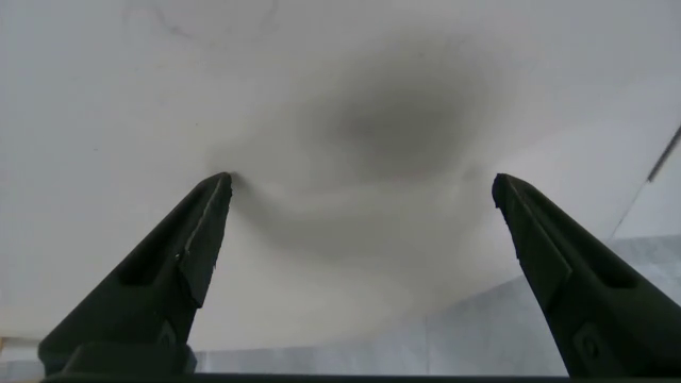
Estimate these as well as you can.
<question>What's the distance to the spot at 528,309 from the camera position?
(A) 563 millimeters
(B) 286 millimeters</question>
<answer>A</answer>
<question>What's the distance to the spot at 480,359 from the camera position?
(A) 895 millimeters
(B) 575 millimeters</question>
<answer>B</answer>
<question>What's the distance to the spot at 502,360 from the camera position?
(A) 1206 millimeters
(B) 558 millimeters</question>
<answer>B</answer>
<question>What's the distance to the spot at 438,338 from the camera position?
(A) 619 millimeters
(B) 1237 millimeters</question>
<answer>A</answer>
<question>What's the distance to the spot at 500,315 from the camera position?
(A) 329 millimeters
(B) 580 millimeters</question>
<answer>B</answer>
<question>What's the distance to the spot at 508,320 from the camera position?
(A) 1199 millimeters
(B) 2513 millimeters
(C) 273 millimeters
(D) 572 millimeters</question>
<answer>D</answer>
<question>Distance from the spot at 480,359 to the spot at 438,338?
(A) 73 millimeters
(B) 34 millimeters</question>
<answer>A</answer>
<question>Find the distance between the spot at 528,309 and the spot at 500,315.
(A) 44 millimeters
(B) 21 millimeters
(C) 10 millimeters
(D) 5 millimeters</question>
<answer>A</answer>
